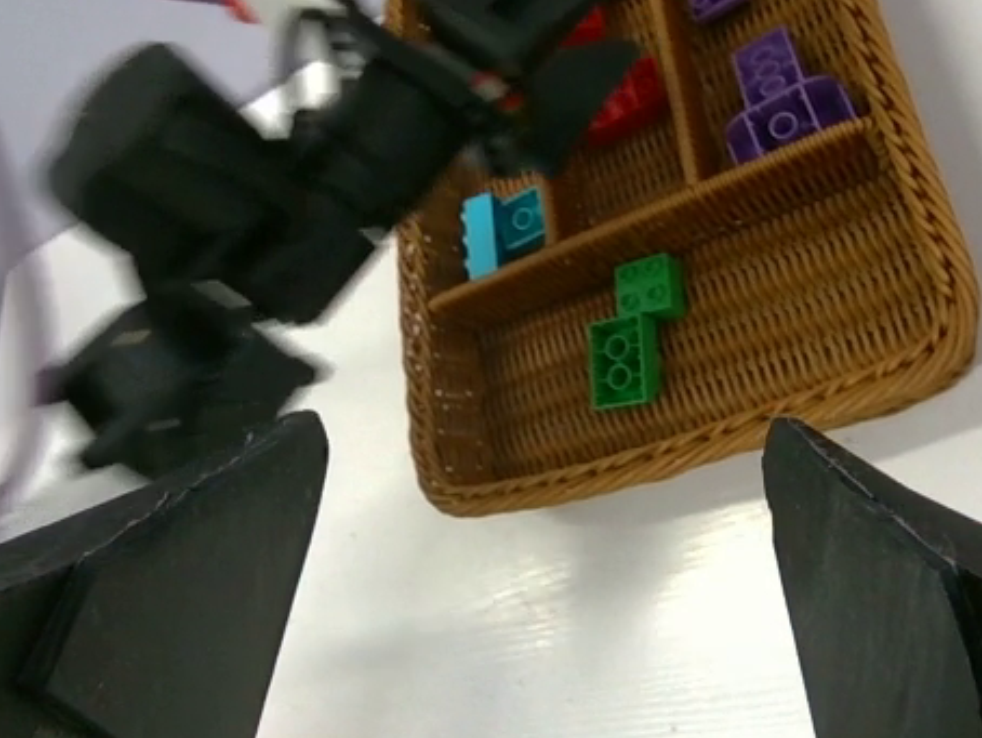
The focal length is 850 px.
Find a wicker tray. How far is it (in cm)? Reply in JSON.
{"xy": [829, 282], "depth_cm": 42.3}
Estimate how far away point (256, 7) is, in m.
0.361
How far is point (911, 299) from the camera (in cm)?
39.9
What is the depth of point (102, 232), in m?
0.283
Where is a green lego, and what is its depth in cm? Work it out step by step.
Location: (624, 345)
Endpoints: (622, 317), (626, 406)
Size in pixels = sqrt((626 - 622)**2 + (406 - 317)**2) = 89 px
Physical size ~ 4.7 cm
Distance from the camera = focal length * physical size / size in pixels = 850 * 4.7 / 89 = 44.9 cm
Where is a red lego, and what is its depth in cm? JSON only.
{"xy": [637, 102], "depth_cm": 49.7}
